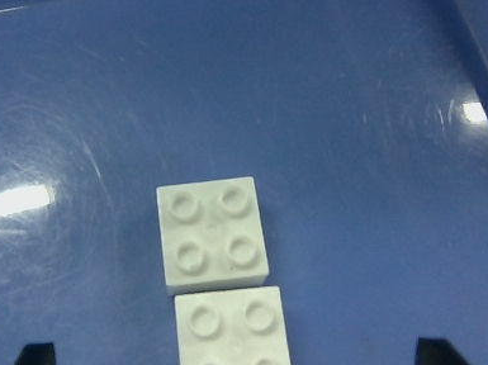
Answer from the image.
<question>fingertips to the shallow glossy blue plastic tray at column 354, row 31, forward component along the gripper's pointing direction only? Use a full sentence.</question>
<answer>To be level with the shallow glossy blue plastic tray at column 354, row 31, the gripper must still advance 84 mm.</answer>
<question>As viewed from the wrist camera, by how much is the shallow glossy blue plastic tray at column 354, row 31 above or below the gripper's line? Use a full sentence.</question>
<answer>In end-effector coordinates, the vertical delta from the gripper's pointing axis to the shallow glossy blue plastic tray at column 354, row 31 is 96 mm up.</answer>
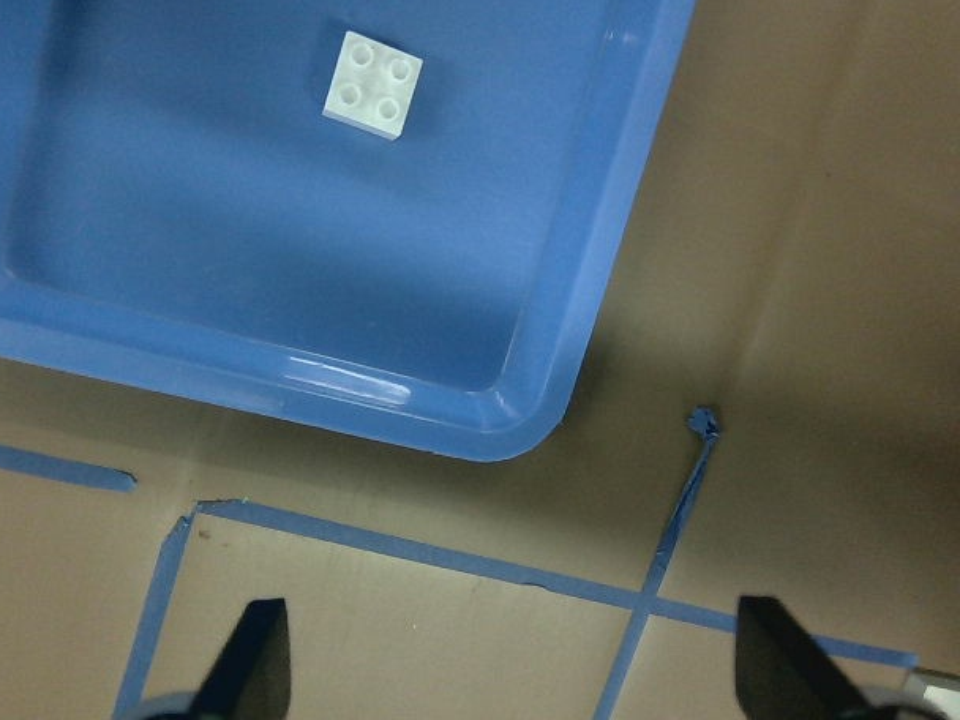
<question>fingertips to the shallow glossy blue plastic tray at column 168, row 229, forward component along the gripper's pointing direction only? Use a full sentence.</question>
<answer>To be level with the shallow glossy blue plastic tray at column 168, row 229, the gripper must still advance 151 mm.</answer>
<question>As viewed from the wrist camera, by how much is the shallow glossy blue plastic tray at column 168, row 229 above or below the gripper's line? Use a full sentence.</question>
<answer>In end-effector coordinates, the vertical delta from the gripper's pointing axis to the shallow glossy blue plastic tray at column 168, row 229 is 89 mm up.</answer>
